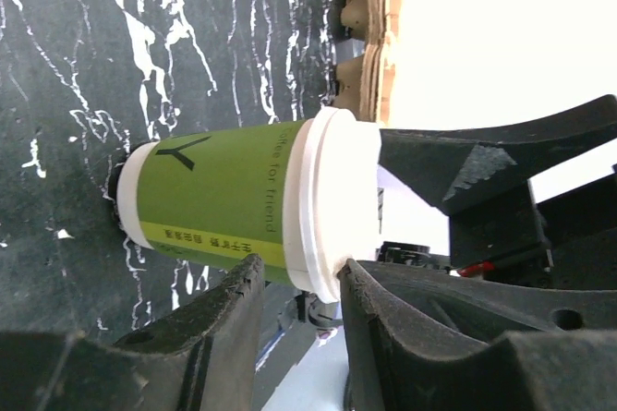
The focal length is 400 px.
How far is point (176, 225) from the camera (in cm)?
18.5
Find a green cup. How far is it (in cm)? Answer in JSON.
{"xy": [263, 190], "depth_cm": 16.2}
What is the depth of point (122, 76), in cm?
20.0
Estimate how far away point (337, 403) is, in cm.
65.8
